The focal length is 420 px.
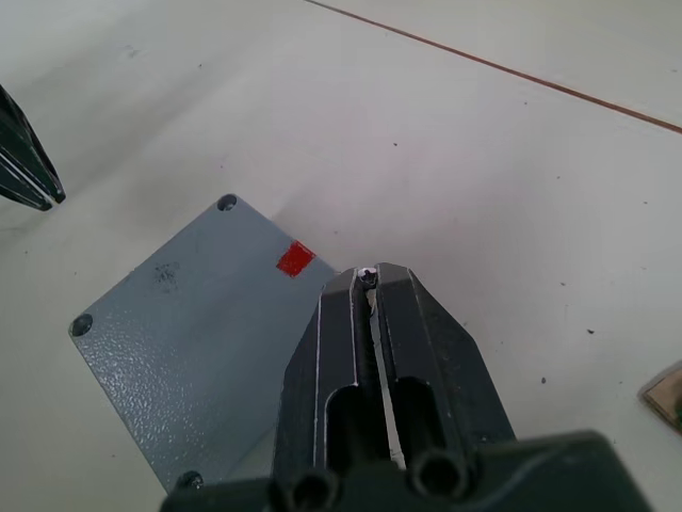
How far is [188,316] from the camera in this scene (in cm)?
11.5

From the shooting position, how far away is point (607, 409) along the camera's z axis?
0.14 m

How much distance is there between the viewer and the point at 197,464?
9.6 centimetres

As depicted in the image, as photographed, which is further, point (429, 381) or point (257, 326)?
point (257, 326)

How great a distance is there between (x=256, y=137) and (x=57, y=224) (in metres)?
0.11

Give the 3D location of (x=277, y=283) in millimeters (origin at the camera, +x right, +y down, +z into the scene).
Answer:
(-18, 8, 117)

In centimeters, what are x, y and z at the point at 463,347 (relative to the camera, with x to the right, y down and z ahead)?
(2.0, 1.5, 6.9)

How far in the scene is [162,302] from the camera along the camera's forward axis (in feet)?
0.39

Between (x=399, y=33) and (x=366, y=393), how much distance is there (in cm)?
25.5

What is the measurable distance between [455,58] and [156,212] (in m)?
0.19

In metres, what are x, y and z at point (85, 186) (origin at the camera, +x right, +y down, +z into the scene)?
(-0.131, -0.034, 0.212)

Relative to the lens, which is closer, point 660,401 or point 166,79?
point 660,401

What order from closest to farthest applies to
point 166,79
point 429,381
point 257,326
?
point 429,381 < point 257,326 < point 166,79

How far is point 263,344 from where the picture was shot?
10.8cm

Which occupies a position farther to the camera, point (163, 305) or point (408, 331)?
point (163, 305)

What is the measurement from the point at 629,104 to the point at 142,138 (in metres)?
0.26

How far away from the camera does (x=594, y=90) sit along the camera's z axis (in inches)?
8.61

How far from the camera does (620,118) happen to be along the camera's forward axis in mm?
205

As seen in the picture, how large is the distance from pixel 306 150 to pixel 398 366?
16.3 centimetres

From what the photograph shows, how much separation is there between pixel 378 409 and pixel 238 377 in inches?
1.96

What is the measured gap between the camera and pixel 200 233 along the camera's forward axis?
0.436 feet

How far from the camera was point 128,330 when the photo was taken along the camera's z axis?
11.5 centimetres

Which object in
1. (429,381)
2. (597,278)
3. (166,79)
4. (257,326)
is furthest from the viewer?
(166,79)
